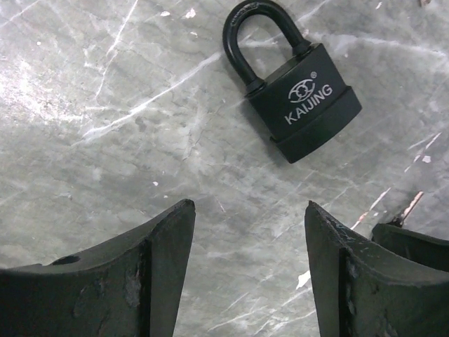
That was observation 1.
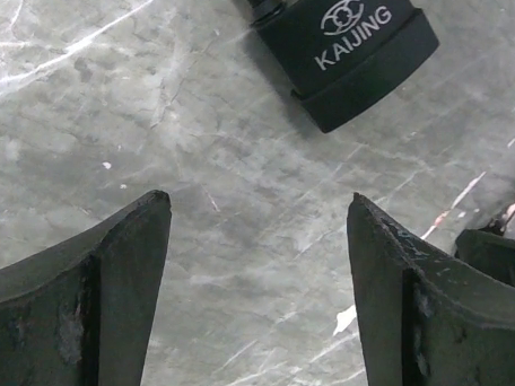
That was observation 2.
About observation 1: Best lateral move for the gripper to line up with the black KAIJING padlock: right.
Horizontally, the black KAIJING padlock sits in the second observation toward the right.
